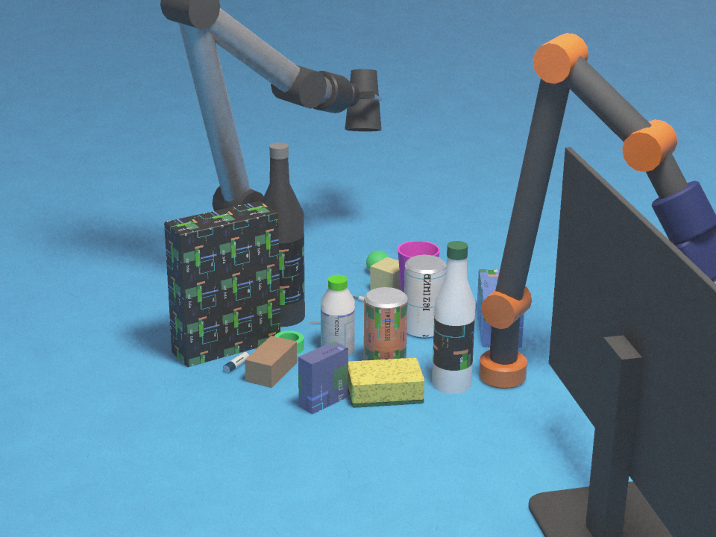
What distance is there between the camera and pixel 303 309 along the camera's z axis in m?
2.225

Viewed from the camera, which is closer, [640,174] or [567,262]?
[567,262]

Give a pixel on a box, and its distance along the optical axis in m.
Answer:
(223, 281), 2.063 m

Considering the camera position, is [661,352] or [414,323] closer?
[661,352]

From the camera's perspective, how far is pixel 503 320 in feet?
6.524

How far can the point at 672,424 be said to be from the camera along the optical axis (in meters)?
1.488

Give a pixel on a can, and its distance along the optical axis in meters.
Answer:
(385,324), 2.027 meters

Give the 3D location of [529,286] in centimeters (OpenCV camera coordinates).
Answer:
(30.0, 3.1, 235.6)

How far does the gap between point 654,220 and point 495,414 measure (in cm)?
81.5

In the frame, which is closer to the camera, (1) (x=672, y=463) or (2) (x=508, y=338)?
(1) (x=672, y=463)

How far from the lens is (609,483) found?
5.306 feet

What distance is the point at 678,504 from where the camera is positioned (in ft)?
4.894

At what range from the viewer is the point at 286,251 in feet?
7.069

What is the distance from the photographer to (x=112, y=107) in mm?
3223

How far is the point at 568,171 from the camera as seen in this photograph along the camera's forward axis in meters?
1.731

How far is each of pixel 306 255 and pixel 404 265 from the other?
29.6cm

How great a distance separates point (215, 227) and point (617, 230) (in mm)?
672

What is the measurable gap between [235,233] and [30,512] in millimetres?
530

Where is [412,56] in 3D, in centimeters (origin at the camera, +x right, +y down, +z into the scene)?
(14.5, -57.0, 362.6)
